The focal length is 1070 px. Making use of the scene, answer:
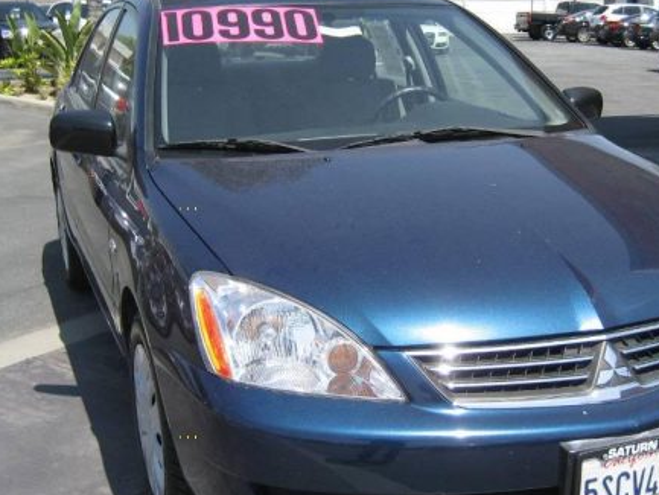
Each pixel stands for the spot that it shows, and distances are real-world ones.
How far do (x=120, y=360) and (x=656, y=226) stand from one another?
2.72m

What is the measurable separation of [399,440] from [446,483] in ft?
0.51

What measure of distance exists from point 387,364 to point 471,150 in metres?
1.31

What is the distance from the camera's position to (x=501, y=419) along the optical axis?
2514 mm

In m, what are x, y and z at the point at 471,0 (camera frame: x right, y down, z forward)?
(7.24, -12.60, 54.59)

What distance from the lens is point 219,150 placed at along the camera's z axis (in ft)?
12.0

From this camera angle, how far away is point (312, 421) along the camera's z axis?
2.53 meters

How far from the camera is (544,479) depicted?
2.53m

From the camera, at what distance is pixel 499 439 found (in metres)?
2.49

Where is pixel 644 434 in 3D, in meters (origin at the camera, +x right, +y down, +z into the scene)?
(0.77, 0.46, 2.57)

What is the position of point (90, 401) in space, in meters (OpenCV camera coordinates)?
(-0.99, 0.64, 4.45)

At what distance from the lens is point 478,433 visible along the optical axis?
2.49 m

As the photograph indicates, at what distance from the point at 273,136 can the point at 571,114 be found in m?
1.22

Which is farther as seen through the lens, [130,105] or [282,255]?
[130,105]

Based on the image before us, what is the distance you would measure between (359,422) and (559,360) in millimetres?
523

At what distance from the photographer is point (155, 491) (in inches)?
130

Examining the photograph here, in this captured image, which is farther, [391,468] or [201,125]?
[201,125]

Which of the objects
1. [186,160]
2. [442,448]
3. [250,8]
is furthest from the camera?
[250,8]

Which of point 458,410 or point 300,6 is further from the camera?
point 300,6

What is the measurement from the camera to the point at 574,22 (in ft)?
135

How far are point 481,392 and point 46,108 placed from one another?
43.4 feet

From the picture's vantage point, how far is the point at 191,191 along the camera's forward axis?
329 centimetres

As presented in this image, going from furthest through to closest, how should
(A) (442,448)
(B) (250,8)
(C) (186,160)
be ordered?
(B) (250,8), (C) (186,160), (A) (442,448)
